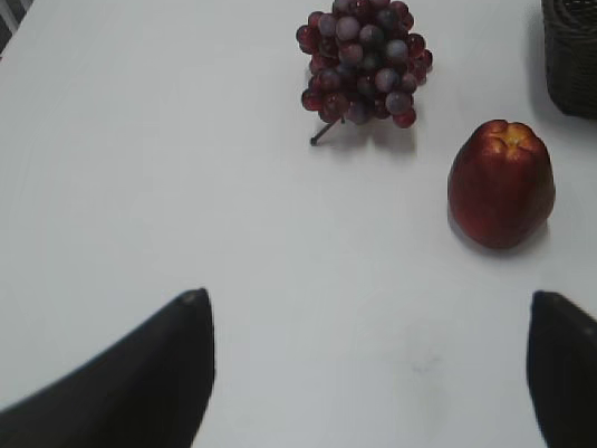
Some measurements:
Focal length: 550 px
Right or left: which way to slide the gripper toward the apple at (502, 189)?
right
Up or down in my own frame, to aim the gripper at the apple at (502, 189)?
down
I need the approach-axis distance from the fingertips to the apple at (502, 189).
217mm
